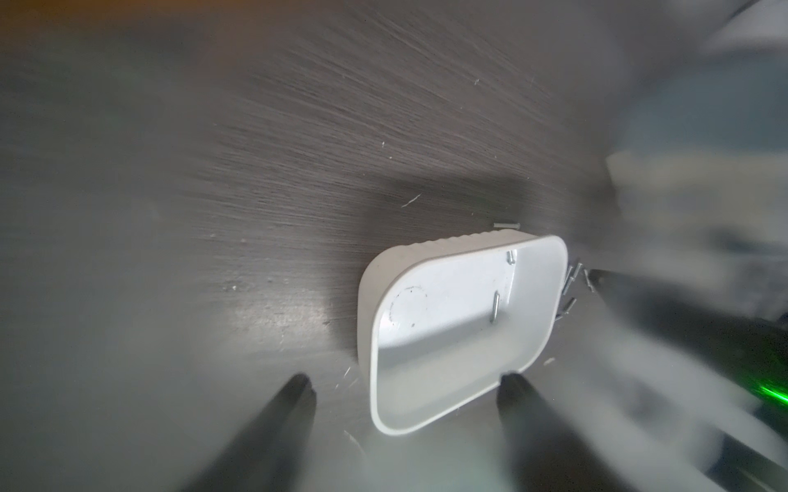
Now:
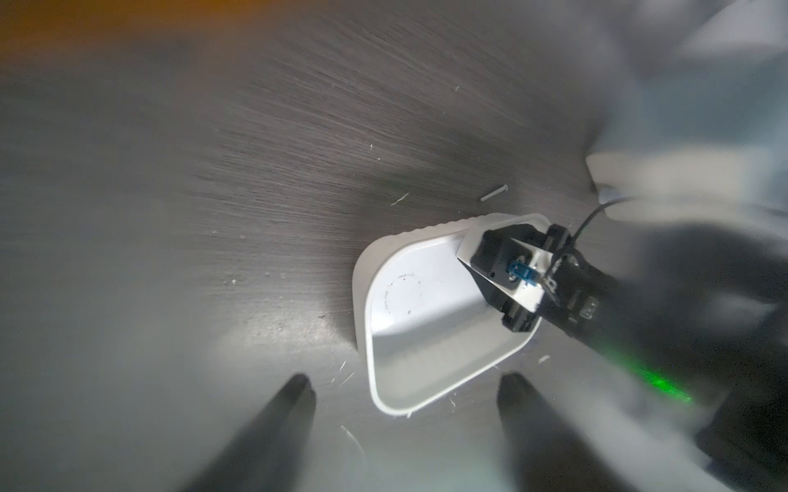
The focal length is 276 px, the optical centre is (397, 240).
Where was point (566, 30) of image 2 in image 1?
[594, 19]
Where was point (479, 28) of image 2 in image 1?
[504, 15]
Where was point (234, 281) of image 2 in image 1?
[234, 287]
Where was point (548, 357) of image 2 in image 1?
[553, 359]
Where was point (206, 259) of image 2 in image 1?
[204, 264]
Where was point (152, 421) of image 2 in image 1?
[148, 430]
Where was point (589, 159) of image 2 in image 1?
[609, 159]
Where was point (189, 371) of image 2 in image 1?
[187, 379]
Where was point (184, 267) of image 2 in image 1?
[181, 273]
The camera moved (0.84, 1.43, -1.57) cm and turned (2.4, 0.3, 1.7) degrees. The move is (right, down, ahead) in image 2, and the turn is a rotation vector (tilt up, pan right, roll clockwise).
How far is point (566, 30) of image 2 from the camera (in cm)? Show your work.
Same point in image 1: (594, 19)
Lens distortion: small, but non-square pixels can throw off triangulation
Depth by eye ≈ 33.9 cm
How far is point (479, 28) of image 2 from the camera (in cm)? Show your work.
Same point in image 1: (504, 15)
Lens distortion: small, but non-square pixels can throw off triangulation
Depth by eye ≈ 27.6 cm
